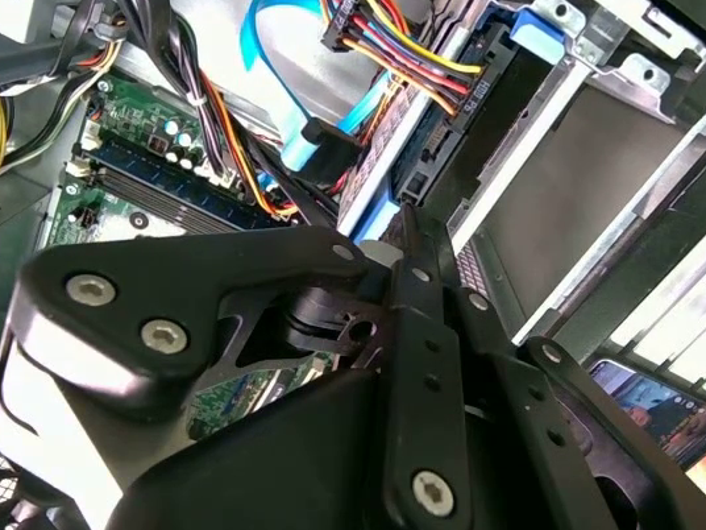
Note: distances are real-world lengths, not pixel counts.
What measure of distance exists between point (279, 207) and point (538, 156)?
16.0 cm

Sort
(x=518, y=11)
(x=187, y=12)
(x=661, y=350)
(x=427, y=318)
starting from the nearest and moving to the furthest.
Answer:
(x=427, y=318)
(x=518, y=11)
(x=187, y=12)
(x=661, y=350)

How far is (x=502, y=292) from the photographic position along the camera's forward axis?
27.5cm

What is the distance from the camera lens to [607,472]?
98 millimetres

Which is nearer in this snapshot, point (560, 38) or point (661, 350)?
point (560, 38)

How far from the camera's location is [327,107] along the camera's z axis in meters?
0.33

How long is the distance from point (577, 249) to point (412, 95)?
10.2 centimetres

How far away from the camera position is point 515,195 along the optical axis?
1.051 ft

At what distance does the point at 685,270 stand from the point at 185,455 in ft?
1.34

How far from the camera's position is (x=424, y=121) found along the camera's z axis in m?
0.19

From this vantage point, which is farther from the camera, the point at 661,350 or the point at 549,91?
the point at 661,350

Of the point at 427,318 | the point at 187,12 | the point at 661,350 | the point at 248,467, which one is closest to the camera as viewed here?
the point at 248,467

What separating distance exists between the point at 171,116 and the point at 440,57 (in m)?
0.21

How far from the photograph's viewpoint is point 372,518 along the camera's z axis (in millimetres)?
62

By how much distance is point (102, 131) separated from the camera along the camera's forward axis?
32.4 centimetres

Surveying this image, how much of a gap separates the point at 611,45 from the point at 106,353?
0.17 m

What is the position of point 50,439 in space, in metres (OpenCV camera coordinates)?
(-0.042, 0.024, 0.074)

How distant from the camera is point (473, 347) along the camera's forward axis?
0.345 ft

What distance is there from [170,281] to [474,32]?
13.9 cm

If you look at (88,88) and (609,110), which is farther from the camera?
(88,88)

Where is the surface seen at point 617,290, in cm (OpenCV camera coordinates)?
(9.4, 0.9, 18.1)

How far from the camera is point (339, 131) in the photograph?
4.78 inches

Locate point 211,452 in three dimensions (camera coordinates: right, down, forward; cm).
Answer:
(-1.7, 2.3, 6.4)
